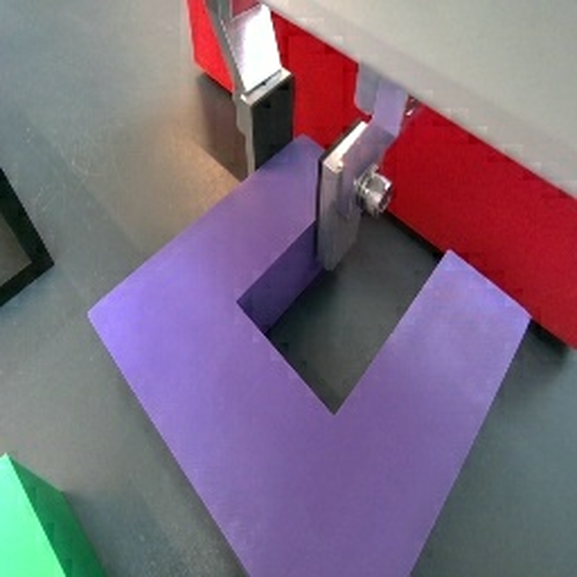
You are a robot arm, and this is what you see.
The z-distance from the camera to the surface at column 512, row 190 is 125 millimetres.
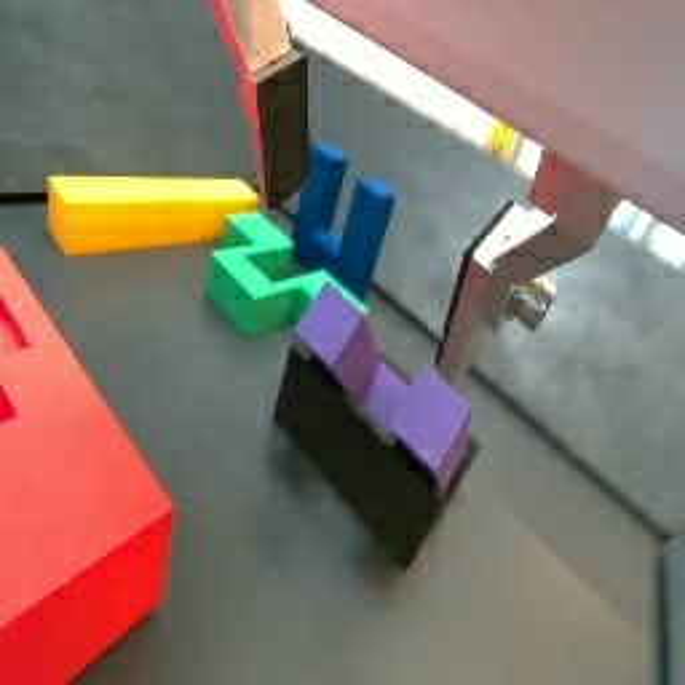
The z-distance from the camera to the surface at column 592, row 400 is 411 millimetres.
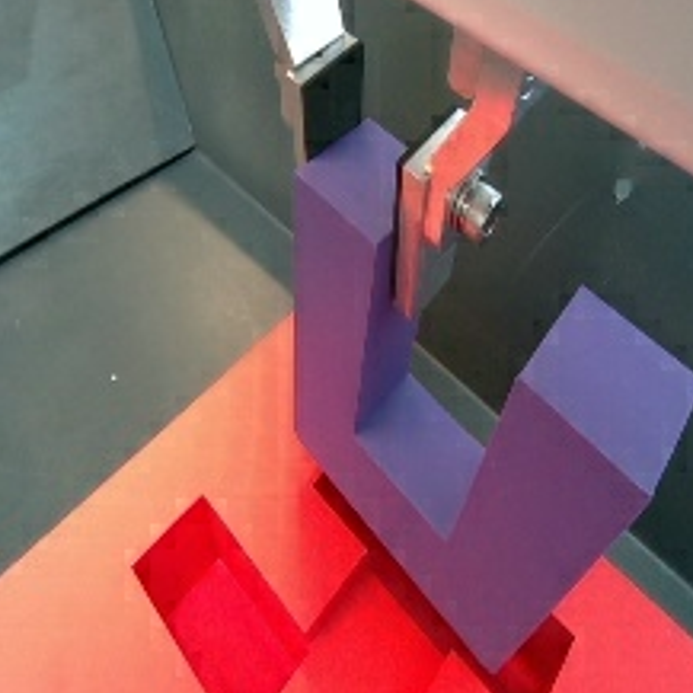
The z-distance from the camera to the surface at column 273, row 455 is 218 millimetres.
